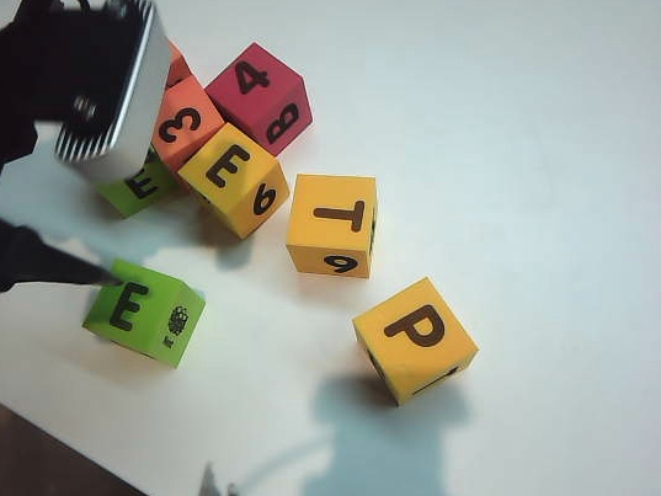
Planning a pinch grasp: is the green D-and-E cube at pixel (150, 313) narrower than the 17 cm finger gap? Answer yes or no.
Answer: yes
